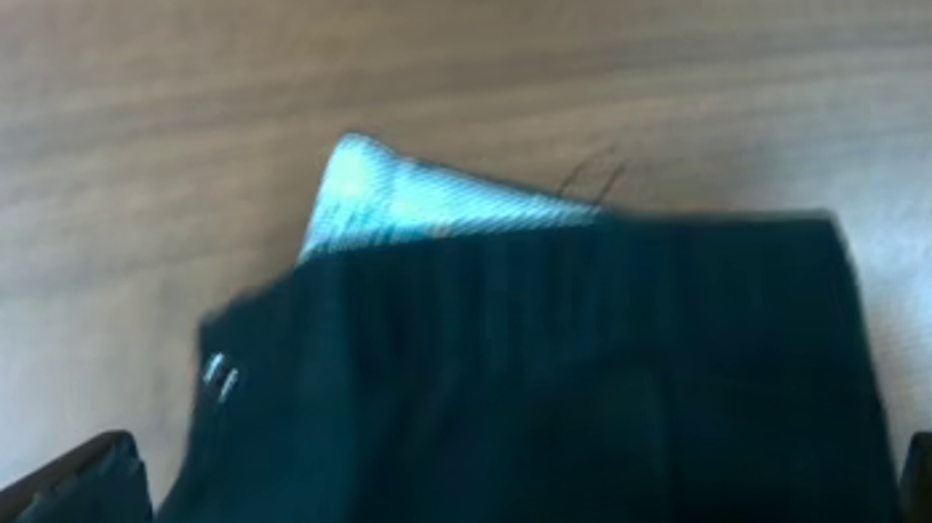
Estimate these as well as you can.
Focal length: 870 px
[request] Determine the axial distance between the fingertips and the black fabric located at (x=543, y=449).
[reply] ~15.0 cm
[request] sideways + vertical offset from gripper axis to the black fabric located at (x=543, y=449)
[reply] Right by 0.4 cm, down by 14.0 cm
